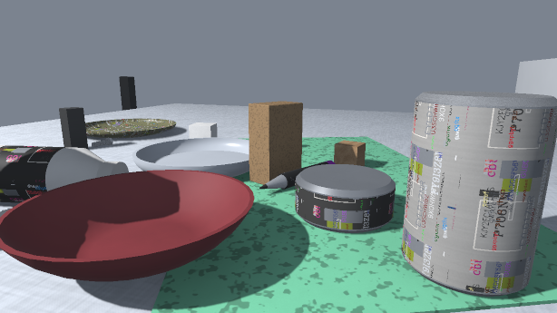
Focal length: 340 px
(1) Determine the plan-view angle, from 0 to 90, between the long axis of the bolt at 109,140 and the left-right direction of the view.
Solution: 66°
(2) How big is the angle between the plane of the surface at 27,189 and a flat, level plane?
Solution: 80°
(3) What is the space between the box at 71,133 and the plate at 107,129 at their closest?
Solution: 4.3 centimeters
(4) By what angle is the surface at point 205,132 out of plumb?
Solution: 0°
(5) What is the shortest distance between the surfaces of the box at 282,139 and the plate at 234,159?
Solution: 0.4 centimeters
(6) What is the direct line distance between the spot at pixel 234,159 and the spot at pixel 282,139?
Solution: 11.5 centimeters
